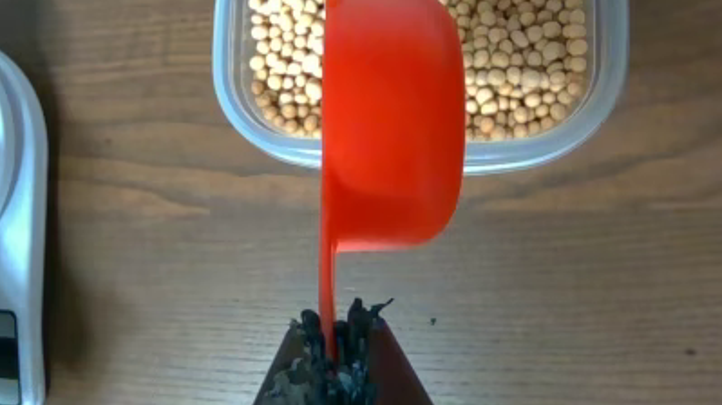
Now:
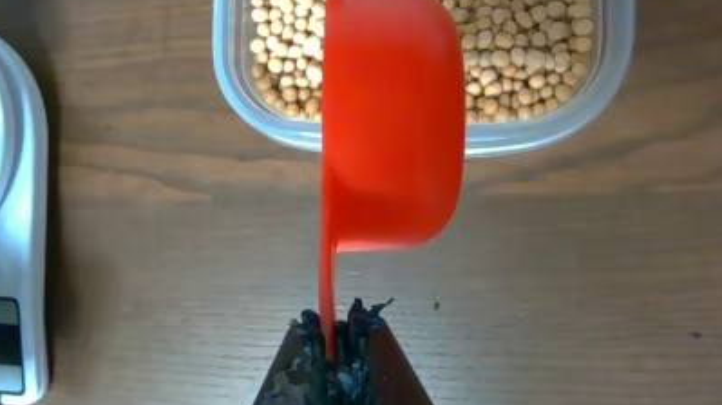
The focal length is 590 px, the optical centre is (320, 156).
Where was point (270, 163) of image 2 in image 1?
[268, 178]
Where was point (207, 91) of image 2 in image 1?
[206, 106]
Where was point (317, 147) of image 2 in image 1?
[315, 160]
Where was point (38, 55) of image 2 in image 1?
[39, 68]
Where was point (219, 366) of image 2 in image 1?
[216, 380]
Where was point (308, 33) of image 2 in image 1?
[307, 50]
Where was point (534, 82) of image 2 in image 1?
[530, 100]
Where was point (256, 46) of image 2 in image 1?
[255, 63]
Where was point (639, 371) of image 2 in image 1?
[634, 387]
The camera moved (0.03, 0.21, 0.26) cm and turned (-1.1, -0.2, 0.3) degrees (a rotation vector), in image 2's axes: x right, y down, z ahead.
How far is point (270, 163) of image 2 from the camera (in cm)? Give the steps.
In image 1: (268, 178)
Lens distortion: small
Corrected for the turn = (268, 178) rotated by (1.1, 0.2, -0.3) degrees = (270, 167)
Parallax in y = 167 − 163 = 4 px, too small to triangulate
Depth by eye ≈ 31.0 cm
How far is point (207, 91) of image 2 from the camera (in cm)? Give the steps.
In image 1: (206, 106)
Lens distortion: small
Corrected for the turn = (206, 106) rotated by (1.1, 0.2, -0.3) degrees = (208, 95)
Parallax in y = 95 − 91 = 4 px, too small to triangulate
Depth by eye ≈ 32.3 cm
